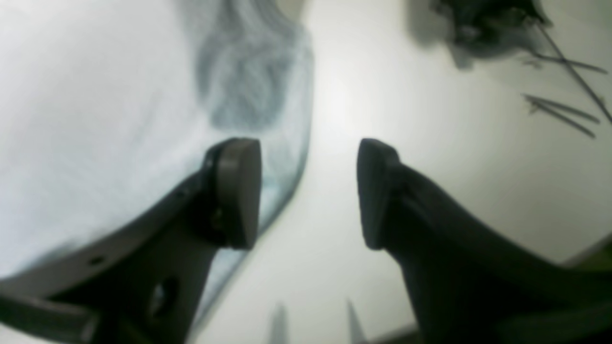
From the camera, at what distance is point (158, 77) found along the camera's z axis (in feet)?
0.793

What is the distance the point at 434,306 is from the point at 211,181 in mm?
71

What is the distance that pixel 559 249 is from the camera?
0.599 ft

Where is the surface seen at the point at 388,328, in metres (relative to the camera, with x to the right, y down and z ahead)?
(0.056, 0.107, 0.178)

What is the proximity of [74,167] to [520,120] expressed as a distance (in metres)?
0.377

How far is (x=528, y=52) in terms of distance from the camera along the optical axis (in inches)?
8.83

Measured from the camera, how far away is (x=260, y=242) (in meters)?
0.200

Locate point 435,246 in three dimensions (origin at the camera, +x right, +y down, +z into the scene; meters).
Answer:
(0.032, 0.018, 0.064)

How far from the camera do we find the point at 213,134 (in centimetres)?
22.4

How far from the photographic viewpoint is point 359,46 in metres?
0.236

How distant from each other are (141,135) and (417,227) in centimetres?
24.1

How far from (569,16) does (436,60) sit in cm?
13.2

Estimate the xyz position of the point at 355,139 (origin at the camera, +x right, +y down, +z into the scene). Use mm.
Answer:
(40, -27, 215)

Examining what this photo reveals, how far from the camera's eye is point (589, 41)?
224mm

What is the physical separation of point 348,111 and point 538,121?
0.496 ft

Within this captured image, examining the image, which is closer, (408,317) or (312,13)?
(408,317)

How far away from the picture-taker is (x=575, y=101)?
21.0cm

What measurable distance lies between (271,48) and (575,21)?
27.5 centimetres

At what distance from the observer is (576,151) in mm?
200
